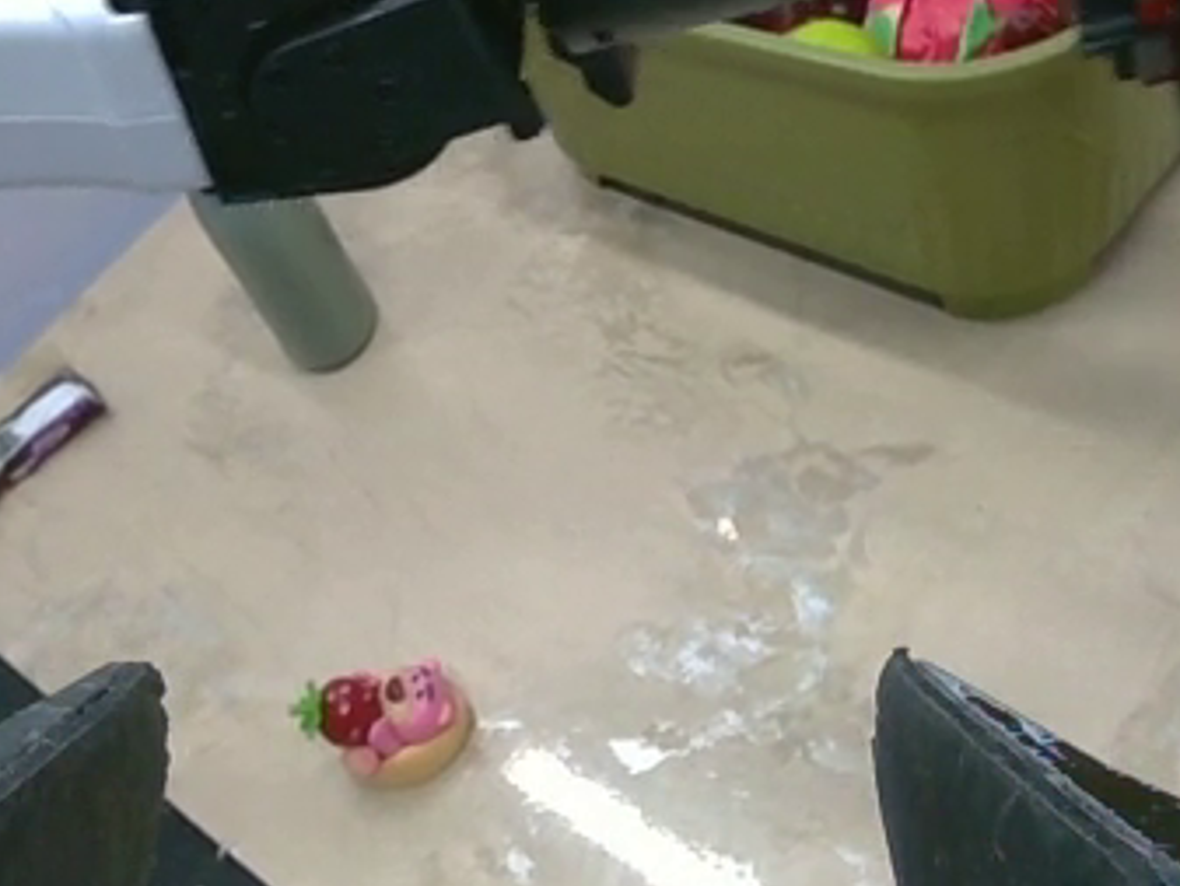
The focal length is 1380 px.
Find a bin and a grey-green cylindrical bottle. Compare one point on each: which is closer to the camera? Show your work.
Bin: at (975, 187), depth ≈ 59.1 cm
Grey-green cylindrical bottle: at (281, 253), depth ≈ 74.2 cm
Comparison: 59.1 < 74.2
Answer: bin
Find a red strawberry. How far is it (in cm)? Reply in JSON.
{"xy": [337, 712], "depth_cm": 60.2}
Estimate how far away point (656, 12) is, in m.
0.29
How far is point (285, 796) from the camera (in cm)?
64.3
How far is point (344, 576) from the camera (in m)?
0.71
